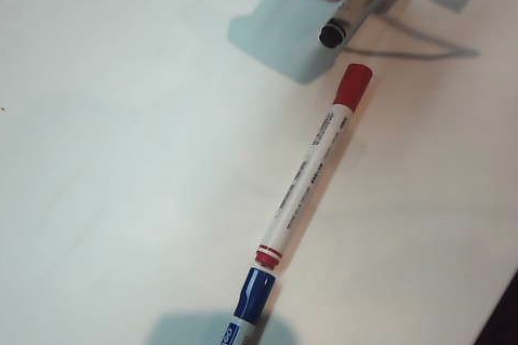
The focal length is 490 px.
Let me know the length of the red cap seen at column 355, row 80.
A. 5 cm B. 3 cm
Answer: B
Would the red cap seen at column 355, row 80 make it through a 3 cm-wide passage?
A. No B. Yes
Answer: B
In this picture, how far from the camera is the red cap seen at column 355, row 80?
A. 32 cm B. 22 cm C. 16 cm
Answer: A
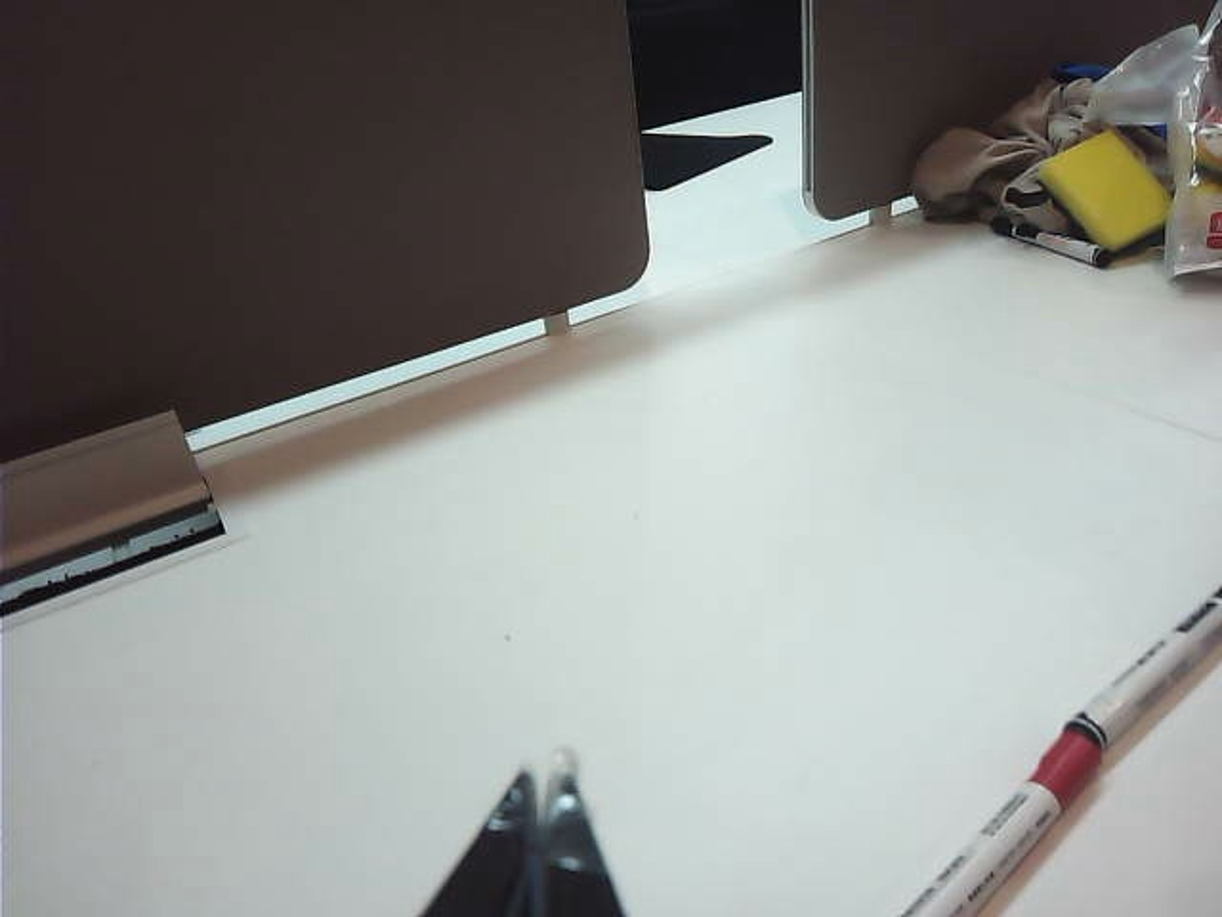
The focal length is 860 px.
Let me know the length of the yellow sponge seen at column 1096, row 180.
A. 7 cm B. 17 cm C. 10 cm D. 4 cm
Answer: C
Would the yellow sponge seen at column 1096, row 180 make it through a 9.7 cm-wide passage?
A. Yes B. No
Answer: A
In this picture, how far from the camera is the yellow sponge seen at column 1096, row 180?
A. 78 cm B. 56 cm
Answer: A
